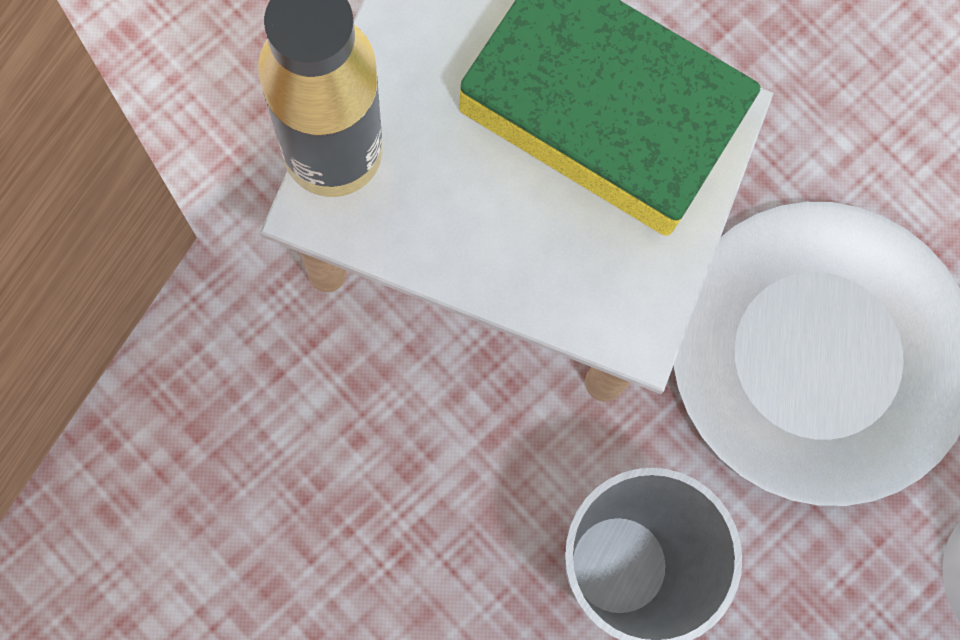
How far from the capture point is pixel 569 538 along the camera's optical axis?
571 millimetres

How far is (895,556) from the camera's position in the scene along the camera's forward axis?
0.681 m

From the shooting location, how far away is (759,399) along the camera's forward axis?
27.16 inches

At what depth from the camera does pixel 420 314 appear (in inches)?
27.38

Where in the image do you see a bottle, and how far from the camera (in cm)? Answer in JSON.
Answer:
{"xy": [322, 94], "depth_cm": 49.8}

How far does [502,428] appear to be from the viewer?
68.6cm

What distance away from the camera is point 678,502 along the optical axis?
608mm

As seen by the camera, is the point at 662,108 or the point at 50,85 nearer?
the point at 50,85

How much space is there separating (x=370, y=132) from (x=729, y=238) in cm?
22.0

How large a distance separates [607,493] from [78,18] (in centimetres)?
36.6

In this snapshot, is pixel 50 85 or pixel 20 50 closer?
pixel 20 50

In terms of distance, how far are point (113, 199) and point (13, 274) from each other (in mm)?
63

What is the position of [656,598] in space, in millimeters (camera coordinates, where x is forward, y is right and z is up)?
(663, 83, -130)

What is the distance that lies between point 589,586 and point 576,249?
0.169 meters

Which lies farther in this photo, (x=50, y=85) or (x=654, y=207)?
(x=654, y=207)

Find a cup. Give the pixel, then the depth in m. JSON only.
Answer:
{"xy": [653, 556], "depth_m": 0.672}

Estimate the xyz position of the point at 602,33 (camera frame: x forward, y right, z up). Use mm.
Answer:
(591, 51, 120)

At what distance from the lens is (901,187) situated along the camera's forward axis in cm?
71.9

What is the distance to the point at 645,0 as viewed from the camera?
73.4 cm
